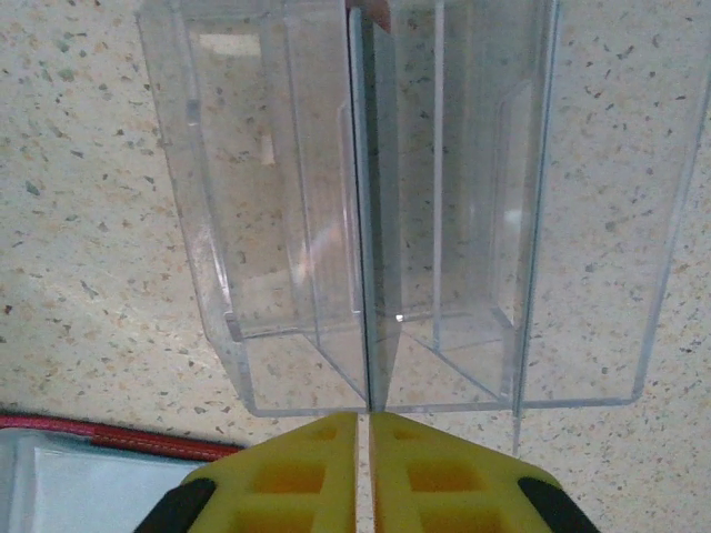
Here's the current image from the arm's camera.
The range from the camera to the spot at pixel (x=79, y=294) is fourteen centimetres.
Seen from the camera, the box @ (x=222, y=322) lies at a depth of fifteen centimetres.
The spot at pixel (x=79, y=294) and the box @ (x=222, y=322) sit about five centimetres from each other.
